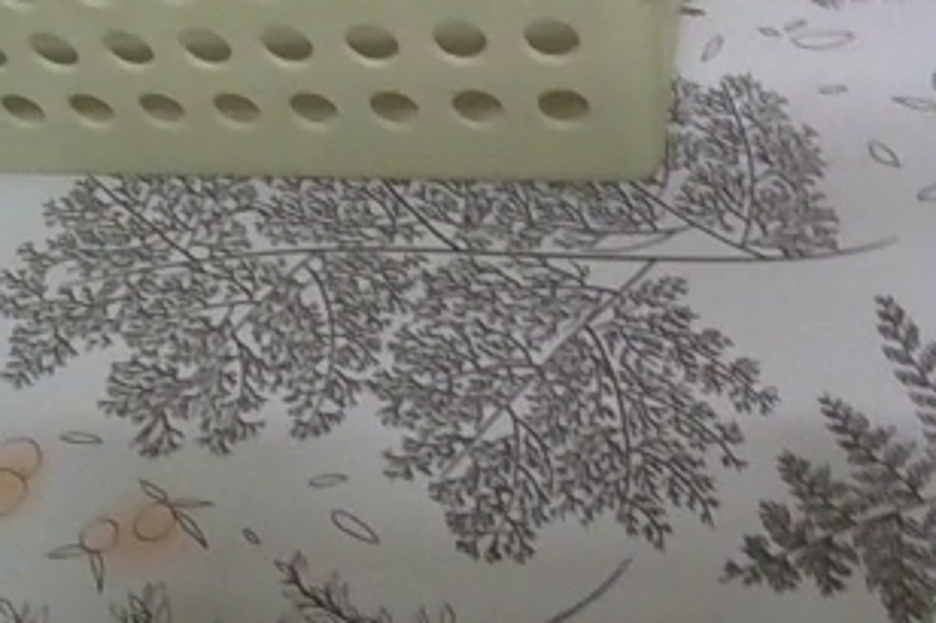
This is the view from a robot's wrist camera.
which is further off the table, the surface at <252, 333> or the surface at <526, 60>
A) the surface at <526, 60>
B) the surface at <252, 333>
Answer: A)
